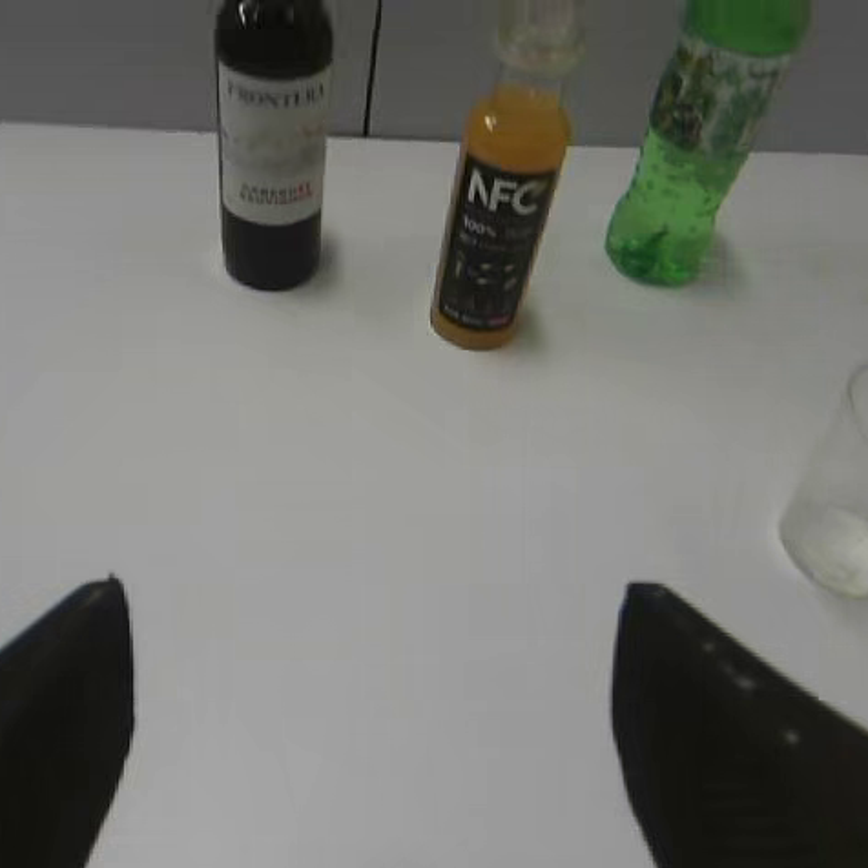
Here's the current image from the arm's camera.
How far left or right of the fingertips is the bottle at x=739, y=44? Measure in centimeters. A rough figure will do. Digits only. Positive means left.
-19
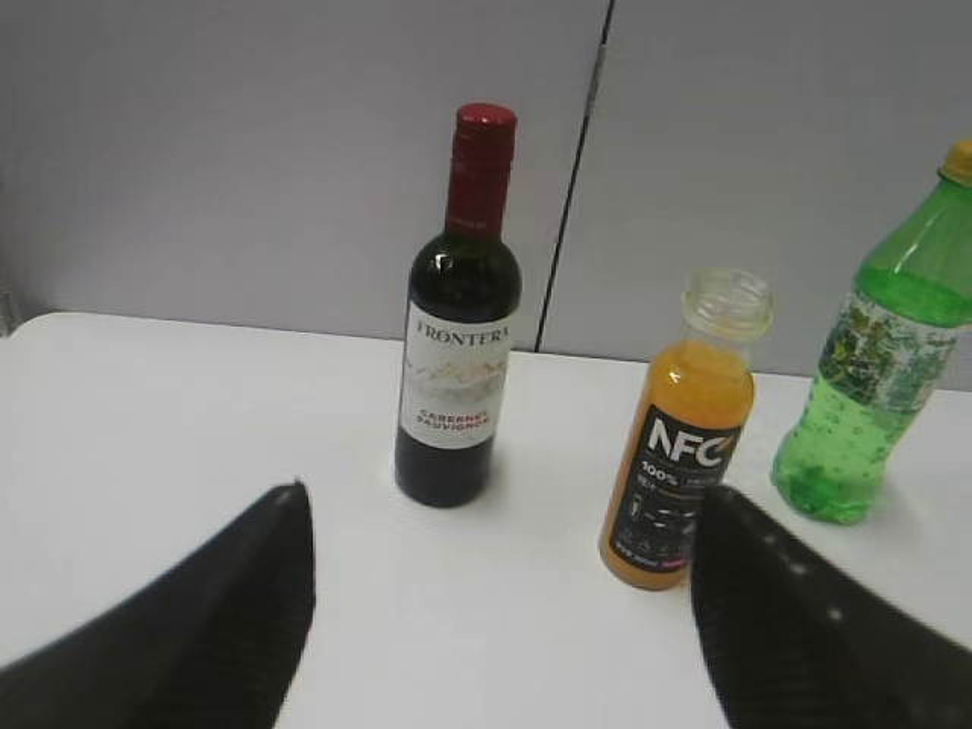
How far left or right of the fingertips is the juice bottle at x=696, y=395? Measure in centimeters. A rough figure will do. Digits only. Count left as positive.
-9
